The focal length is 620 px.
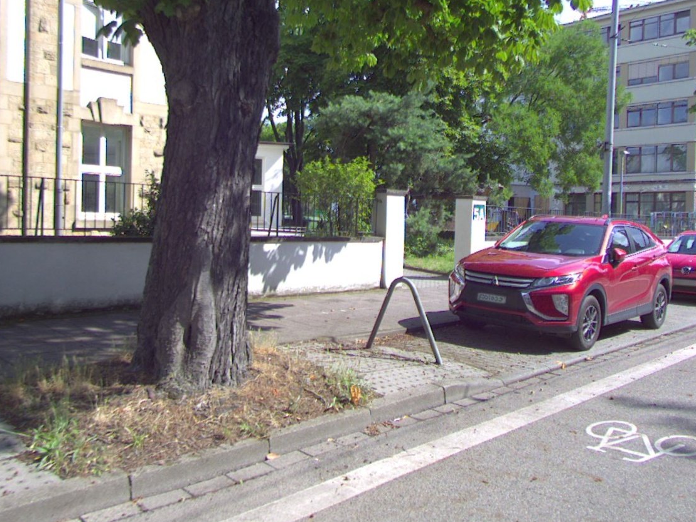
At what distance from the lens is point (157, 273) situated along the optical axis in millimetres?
4713

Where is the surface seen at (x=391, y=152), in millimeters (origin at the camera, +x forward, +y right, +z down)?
(19976, 1361, -3340)

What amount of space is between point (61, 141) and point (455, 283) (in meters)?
9.72

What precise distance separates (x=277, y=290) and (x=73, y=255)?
358 centimetres

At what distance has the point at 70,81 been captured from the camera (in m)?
13.7

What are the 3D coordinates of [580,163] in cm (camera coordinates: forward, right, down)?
(3384, 1222, -501)

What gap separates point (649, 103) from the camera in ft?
193

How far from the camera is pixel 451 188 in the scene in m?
20.7

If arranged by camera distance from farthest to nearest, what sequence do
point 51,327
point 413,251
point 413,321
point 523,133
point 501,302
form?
1. point 523,133
2. point 413,251
3. point 413,321
4. point 501,302
5. point 51,327

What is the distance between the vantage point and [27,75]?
12.9m

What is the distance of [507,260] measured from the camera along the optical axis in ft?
27.0

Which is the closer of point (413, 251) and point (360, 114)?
point (413, 251)

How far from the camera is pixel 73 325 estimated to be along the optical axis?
24.1 feet

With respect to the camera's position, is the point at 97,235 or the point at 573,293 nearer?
the point at 573,293

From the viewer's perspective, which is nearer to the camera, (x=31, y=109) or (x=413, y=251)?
(x=31, y=109)

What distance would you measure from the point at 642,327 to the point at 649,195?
61.0m

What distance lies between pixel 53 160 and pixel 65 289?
21.8 feet

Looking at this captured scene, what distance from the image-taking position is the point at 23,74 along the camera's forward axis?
12906mm

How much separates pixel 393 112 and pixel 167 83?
17457 mm

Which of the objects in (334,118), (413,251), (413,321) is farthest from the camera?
(334,118)

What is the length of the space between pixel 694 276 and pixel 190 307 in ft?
40.3

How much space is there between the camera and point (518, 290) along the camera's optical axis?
7.82 m

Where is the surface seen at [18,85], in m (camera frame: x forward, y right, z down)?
(12.87, -7.16, -3.67)
